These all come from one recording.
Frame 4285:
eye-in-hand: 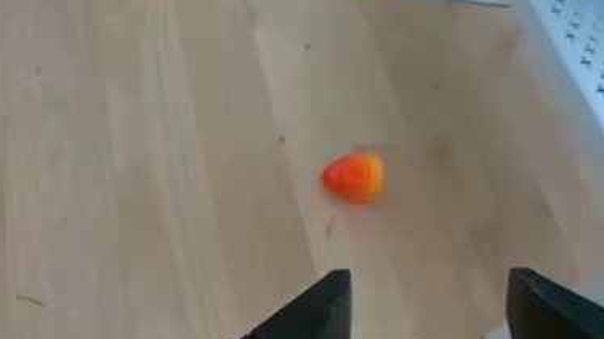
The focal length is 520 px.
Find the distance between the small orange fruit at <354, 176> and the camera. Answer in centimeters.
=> roughly 29.7 cm
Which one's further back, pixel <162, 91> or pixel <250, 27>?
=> pixel <250, 27>
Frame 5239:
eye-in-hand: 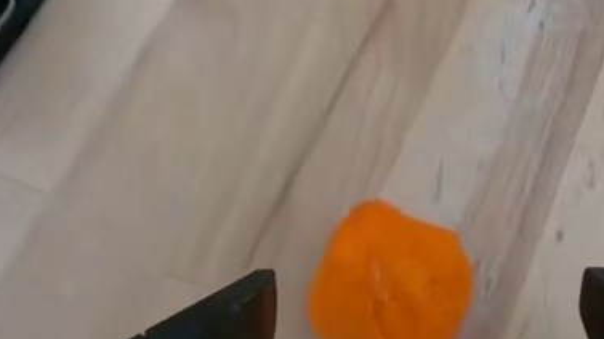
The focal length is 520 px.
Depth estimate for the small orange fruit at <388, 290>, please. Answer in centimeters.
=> roughly 11.1 cm
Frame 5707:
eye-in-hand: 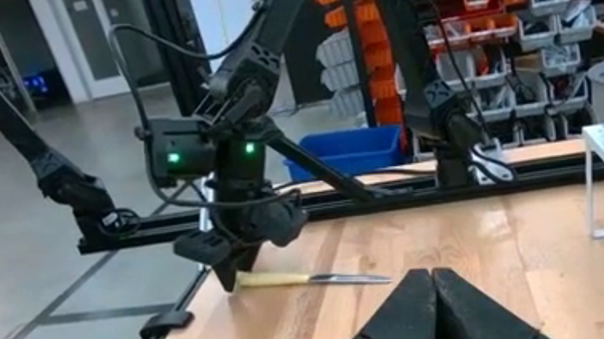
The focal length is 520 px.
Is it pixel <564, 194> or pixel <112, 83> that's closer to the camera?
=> pixel <564, 194>
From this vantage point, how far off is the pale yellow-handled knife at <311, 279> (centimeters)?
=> roughly 65.0 cm
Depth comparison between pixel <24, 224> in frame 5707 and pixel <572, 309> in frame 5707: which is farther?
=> pixel <24, 224> in frame 5707
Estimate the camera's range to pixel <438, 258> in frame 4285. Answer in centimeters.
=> roughly 30.5 cm
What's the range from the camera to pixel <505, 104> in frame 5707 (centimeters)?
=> roughly 221.4 cm
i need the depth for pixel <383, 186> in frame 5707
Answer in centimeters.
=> roughly 81.7 cm
